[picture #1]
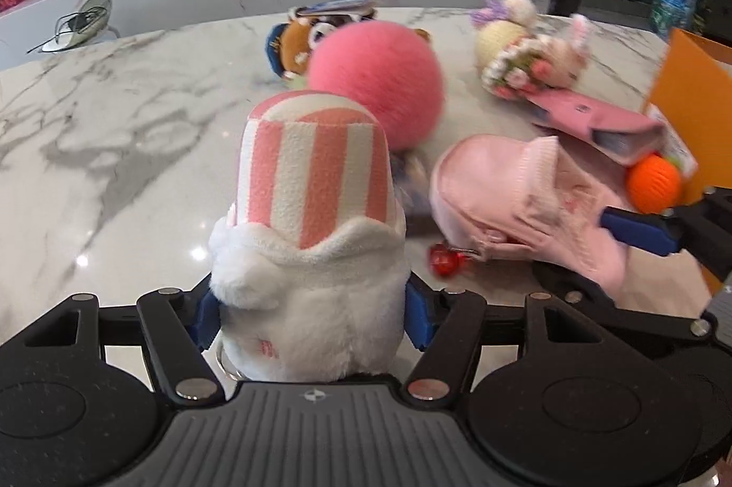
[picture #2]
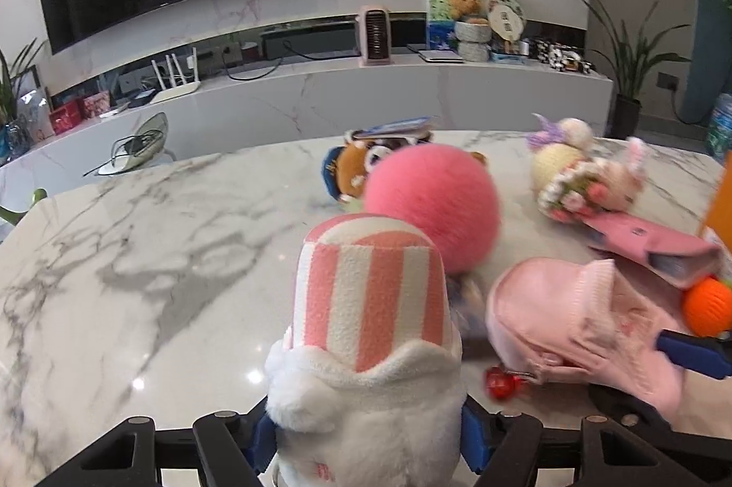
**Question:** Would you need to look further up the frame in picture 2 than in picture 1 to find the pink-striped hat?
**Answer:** No.

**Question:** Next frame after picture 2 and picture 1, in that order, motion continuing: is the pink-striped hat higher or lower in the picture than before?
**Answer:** Higher.

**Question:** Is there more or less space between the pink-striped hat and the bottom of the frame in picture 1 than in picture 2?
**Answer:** More.

